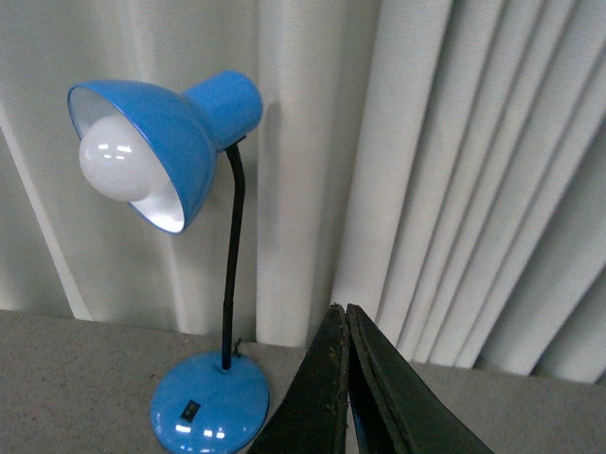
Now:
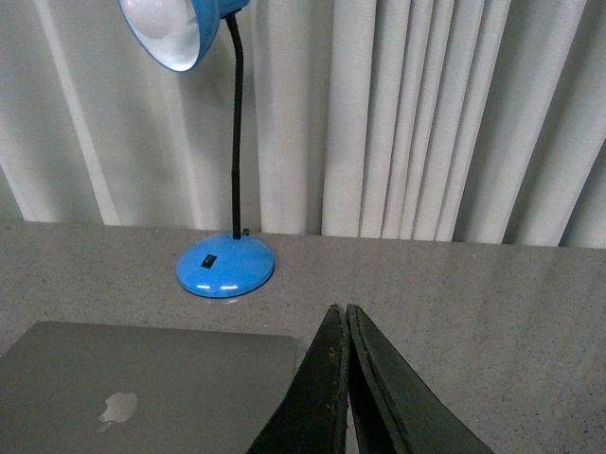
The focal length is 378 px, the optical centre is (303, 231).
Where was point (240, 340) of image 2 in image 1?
out of view
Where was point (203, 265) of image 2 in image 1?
[183, 417]
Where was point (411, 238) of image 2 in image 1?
[427, 361]
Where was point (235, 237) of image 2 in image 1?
[224, 366]
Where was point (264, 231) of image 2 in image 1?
[259, 340]
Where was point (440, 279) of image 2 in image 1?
hidden
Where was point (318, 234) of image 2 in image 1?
hidden
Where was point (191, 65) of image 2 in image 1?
[173, 232]
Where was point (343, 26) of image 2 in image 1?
[373, 151]
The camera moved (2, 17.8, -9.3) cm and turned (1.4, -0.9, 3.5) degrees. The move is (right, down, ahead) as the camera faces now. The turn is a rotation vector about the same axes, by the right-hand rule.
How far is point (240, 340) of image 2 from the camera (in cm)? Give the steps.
Match in image 1: out of view, so can't triangulate
Depth ≈ 42.7 cm
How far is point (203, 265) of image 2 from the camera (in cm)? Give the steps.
Match in image 1: (183, 417)
Lens distortion: small
With the camera's turn undone = (183, 417) rotated by (-1.4, 0.9, -3.5) degrees = (200, 435)
Shift in y = 435 − 265 = 170 px
Pixels from centre = 435 − 231 = 204 px
Depth = (focal length × move down − pixels from centre × move ahead) / shift = (378 × 17.8 − 204 × (-9.3)) / 170 = (6728.4 − (-1897.2)) / 170 = 8625.6 / 170 = 50.7 cm
